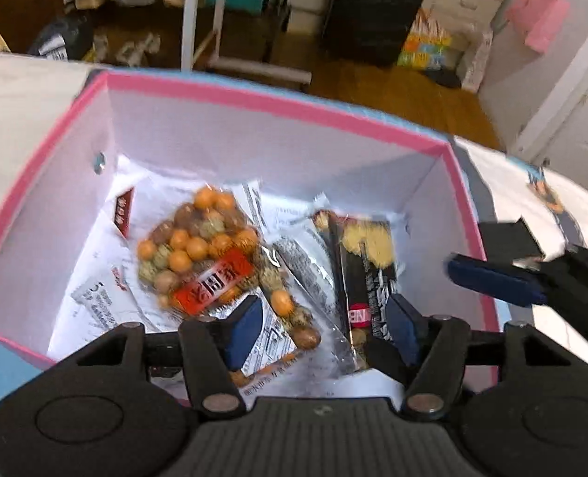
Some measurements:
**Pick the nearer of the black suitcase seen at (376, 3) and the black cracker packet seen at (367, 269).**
The black cracker packet

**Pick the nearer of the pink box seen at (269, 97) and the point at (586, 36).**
The pink box seen at (269, 97)

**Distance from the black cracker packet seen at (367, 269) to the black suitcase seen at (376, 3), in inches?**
50.8 in

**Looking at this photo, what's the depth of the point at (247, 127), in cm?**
25.5 cm

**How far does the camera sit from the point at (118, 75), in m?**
0.217 m

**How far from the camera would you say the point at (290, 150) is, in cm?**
27.2 cm

